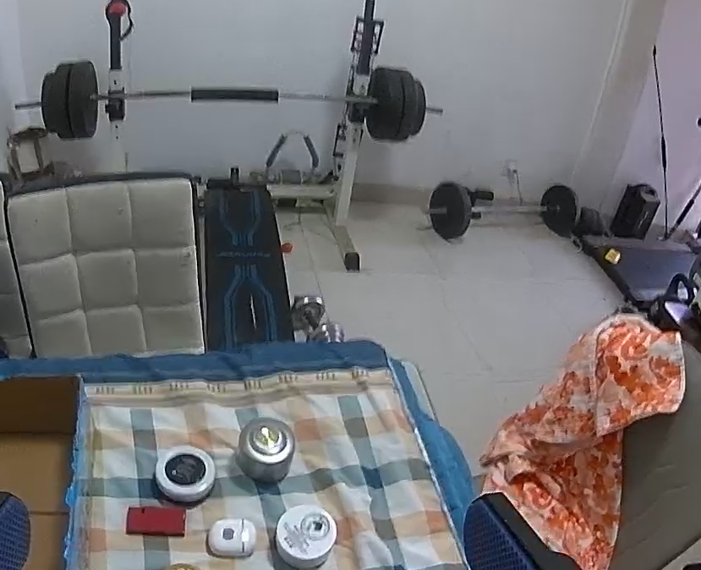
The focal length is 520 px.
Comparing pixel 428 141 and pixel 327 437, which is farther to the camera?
pixel 428 141

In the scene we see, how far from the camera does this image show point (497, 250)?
2.665 meters

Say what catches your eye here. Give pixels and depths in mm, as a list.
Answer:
- black-topped round tin [185, 476]: 573 mm
- red flat case [156, 521]: 532 mm
- orange cloth [589, 424]: 950 mm
- small white case [232, 538]: 530 mm
- silver canister [265, 449]: 606 mm
- white round jar [306, 535]: 536 mm

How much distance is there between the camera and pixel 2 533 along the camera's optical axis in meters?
0.080

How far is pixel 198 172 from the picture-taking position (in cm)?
234.6

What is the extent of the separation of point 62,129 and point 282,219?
1107 millimetres

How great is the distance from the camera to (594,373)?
3.117 ft

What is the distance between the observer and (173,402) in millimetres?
674

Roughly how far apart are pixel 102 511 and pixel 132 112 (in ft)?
6.440

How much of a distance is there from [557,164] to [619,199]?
0.598m

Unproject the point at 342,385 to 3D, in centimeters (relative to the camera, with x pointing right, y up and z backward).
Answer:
(-0.9, -14.1, -73.1)

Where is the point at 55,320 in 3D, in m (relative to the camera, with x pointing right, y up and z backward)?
(-0.644, -0.067, -1.014)

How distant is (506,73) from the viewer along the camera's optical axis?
2438mm

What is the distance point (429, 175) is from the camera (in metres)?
2.774

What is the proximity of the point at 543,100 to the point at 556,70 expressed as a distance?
189 mm

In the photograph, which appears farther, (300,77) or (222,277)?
(300,77)

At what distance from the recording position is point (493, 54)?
2.358 m

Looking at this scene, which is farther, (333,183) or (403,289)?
(333,183)
